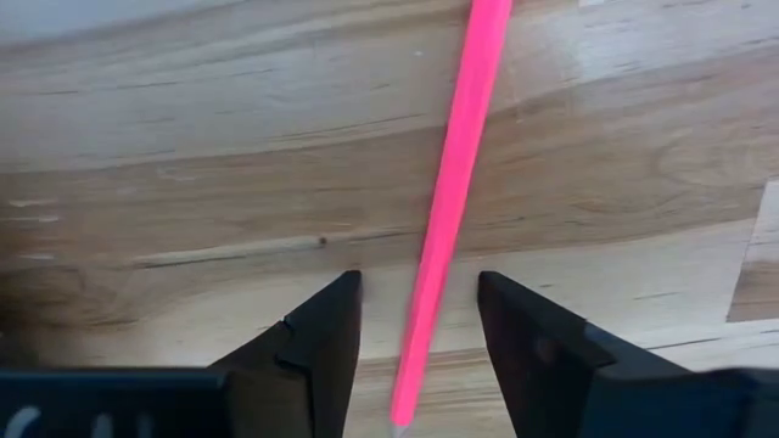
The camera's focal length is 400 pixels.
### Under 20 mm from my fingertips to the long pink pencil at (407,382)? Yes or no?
No.

